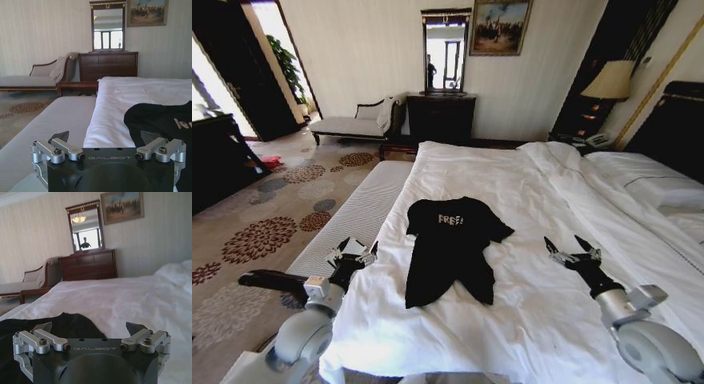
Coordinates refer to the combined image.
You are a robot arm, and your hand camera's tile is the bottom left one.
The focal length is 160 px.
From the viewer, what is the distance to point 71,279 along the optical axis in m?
3.273

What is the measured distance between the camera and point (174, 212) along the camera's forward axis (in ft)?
10.140

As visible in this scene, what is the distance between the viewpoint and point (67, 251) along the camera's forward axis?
11.920 feet

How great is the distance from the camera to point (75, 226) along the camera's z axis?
11.187 feet

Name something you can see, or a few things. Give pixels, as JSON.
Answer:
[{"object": "shirt", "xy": [11, 332]}]

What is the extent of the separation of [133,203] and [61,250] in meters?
1.807

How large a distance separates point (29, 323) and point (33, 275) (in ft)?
11.045

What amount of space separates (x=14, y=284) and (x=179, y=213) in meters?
3.852

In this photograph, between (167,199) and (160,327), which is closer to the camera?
(160,327)

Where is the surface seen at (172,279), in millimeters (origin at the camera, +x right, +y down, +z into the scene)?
(563, -64, 1213)

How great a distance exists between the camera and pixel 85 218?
3331 millimetres

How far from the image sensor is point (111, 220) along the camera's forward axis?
329.4 cm

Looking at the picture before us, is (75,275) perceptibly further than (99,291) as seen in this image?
Yes

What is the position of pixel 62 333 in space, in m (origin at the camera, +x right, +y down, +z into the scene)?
(-0.142, 0.191, 0.653)

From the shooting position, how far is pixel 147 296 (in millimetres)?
926

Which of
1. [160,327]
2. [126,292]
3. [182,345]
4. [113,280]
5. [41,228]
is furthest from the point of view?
[41,228]

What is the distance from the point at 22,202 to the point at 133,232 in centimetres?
262.4

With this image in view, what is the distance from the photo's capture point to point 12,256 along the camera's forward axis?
389.7cm
